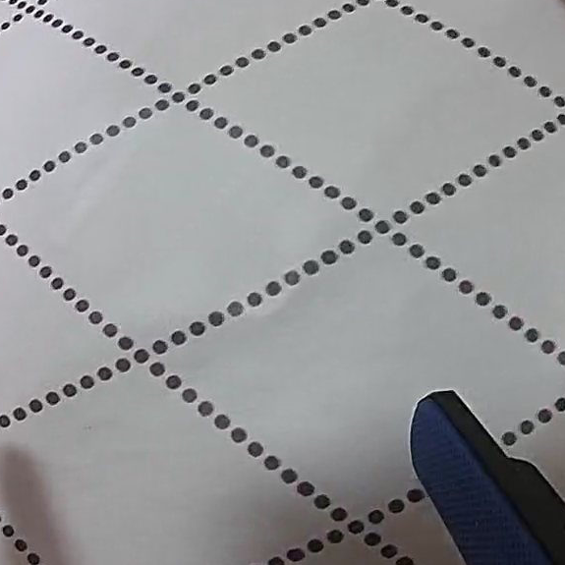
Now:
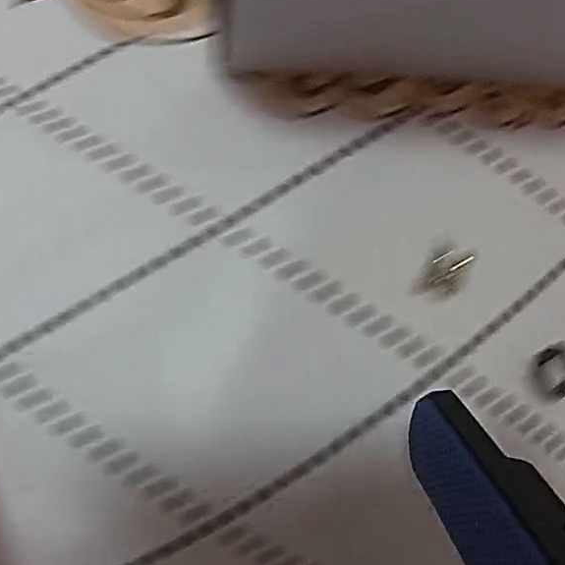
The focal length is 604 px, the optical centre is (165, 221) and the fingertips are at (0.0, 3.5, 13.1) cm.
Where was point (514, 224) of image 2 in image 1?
out of view
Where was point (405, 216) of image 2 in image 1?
out of view
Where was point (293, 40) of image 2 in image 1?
out of view
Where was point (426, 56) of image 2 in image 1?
out of view
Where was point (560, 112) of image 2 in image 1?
out of view
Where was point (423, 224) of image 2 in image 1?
out of view
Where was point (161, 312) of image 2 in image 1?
[539, 183]
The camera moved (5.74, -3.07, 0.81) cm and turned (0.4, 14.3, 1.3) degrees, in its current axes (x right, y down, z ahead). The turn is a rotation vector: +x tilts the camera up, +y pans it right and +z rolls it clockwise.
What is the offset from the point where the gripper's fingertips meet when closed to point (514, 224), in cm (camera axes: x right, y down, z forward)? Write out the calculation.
Same point in image 1: out of view, so can't triangulate
Depth ≈ 13.9 cm
Right of the camera ≈ 9.1 cm
Down from the camera ≈ 0.1 cm
Offset = (right, down, depth) − fingertips = (9.1, 0.1, 13.9) − (0.0, 3.5, 13.1) = (9.1, -3.4, 0.8) cm
Would closing now pinch that exact spot? no
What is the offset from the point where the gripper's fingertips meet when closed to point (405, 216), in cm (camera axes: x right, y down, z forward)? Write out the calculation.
Same point in image 1: out of view, so can't triangulate
Depth ≈ 14.1 cm
Right of the camera ≈ 5.9 cm
Down from the camera ≈ -0.1 cm
Offset = (right, down, depth) − fingertips = (5.9, -0.1, 14.1) − (0.0, 3.5, 13.1) = (5.9, -3.6, 1.0) cm
Would closing now pinch that exact spot? no
